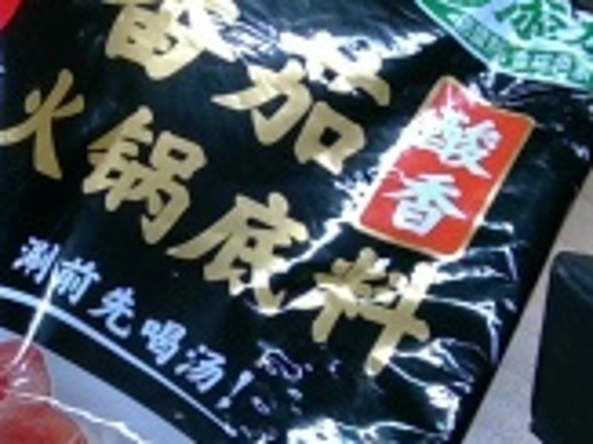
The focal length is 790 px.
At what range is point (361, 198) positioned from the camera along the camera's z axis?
12.0 cm

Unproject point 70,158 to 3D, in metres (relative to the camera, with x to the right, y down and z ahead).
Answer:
(-0.034, -0.010, 0.116)

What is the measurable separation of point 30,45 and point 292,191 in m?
0.050

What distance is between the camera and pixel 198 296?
0.109 m

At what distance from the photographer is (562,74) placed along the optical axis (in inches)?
5.30

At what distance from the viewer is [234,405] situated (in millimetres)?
102

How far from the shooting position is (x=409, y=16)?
0.134 meters

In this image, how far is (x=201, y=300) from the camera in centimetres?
10.9

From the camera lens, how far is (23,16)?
13.0 cm

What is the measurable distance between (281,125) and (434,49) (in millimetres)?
30

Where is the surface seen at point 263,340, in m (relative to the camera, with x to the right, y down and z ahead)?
(-0.005, 0.016, 0.108)

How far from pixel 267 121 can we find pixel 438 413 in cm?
4.9

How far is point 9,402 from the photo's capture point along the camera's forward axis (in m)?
0.097

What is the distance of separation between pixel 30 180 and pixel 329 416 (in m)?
0.056

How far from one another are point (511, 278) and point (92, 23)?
0.245ft

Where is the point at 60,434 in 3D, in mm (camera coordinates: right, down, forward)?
(-30, 27, 96)

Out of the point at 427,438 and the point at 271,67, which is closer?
the point at 427,438

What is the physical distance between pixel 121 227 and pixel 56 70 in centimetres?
3.1

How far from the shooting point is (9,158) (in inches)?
4.63

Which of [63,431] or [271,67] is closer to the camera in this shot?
[63,431]
